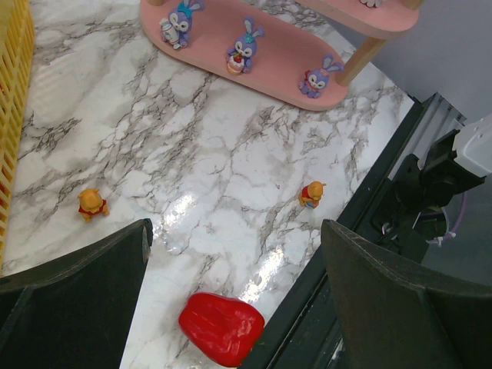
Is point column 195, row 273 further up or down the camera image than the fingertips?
down
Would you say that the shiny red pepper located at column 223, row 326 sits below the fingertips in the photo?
yes
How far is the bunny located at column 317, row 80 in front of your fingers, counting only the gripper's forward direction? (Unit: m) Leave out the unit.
0.37
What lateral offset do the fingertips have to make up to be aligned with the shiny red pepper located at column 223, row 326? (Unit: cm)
2 to the left
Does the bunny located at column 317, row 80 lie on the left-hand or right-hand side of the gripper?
right
